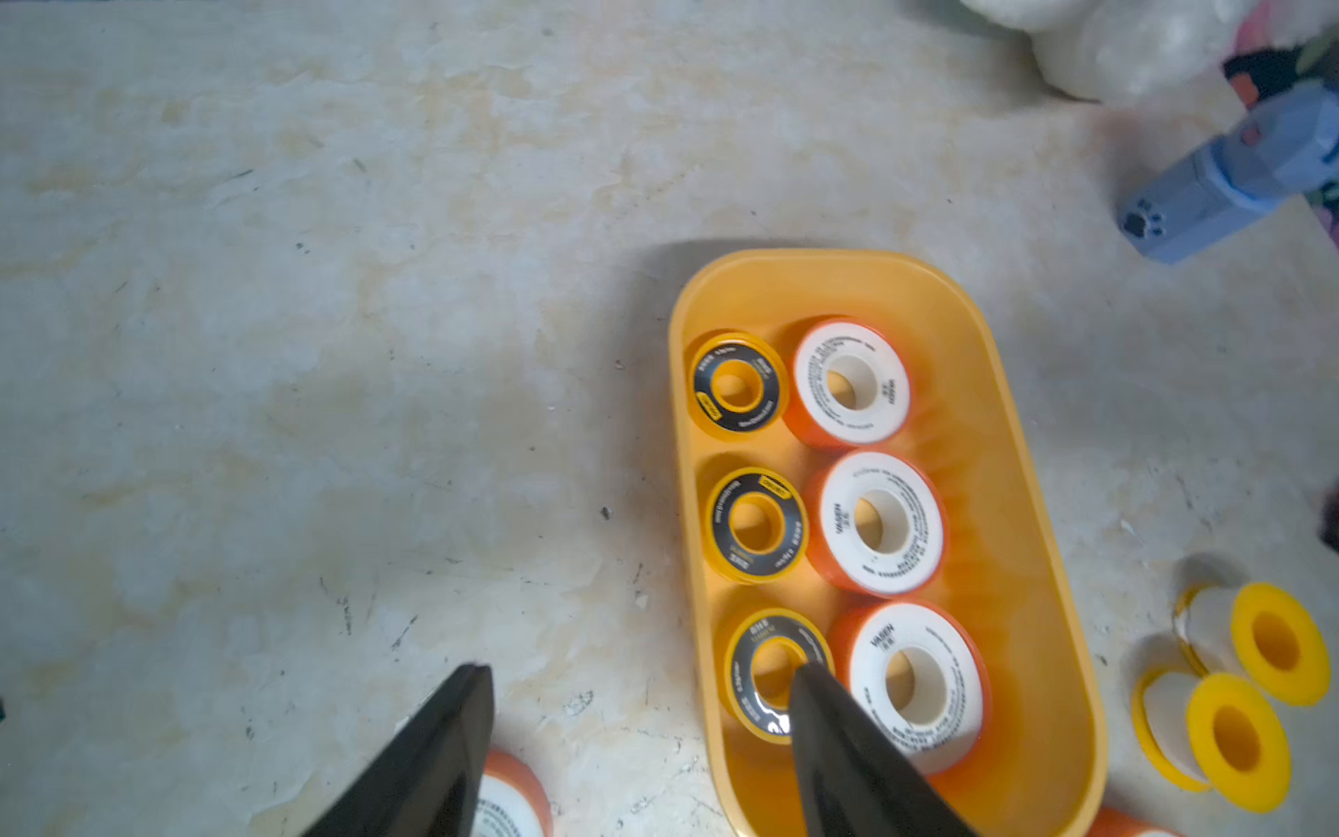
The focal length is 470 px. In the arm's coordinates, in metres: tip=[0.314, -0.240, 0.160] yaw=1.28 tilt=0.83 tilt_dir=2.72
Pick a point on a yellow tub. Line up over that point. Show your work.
Yellow tub: pixel (1025, 789)
Spot straight below the gripper: (611, 635)
Gap right in the picture ≈ 0.163 m
Gap up in the picture ≈ -0.053 m
Picture right, in the arm's axes = (cos(yaw), sin(yaw)) = (cos(1.28), sin(1.28)) = (0.287, 0.958)
Picture up, in the arm's axes = (-sin(yaw), cos(yaw)) = (-0.958, 0.287)
Move = gap right × picture right + gap up × picture up = 0.163 × (0.287, 0.958) + (-0.053) × (-0.958, 0.287) = (0.098, 0.141) m
New position = tip + move = (0.314, -0.240) + (0.098, 0.141) = (0.412, -0.099) m
Distance to move = √(0.098² + 0.141²) = 0.172 m
Lined up already (within 0.02 m)? 0.172 ≥ 0.02, so no
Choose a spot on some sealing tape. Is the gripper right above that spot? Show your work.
Sealing tape: pixel (844, 347)
Spot straight below the gripper: (611, 635)
Gap right in the picture ≈ 0.123 m
Gap up in the picture ≈ 0.138 m
Picture right, in the arm's axes = (cos(yaw), sin(yaw)) = (cos(1.28), sin(1.28)) = (0.287, 0.958)
Picture up, in the arm's axes = (-sin(yaw), cos(yaw)) = (-0.958, 0.287)
Move = gap right × picture right + gap up × picture up = 0.123 × (0.287, 0.958) + 0.138 × (-0.958, 0.287) = (-0.097, 0.157) m
New position = tip + move = (0.314, -0.240) + (-0.097, 0.157) = (0.217, -0.083) m
Distance to move = √((-0.097)² + 0.157²) = 0.185 m
Lined up (within 0.02 m)? 0.185 ≥ 0.02, so no
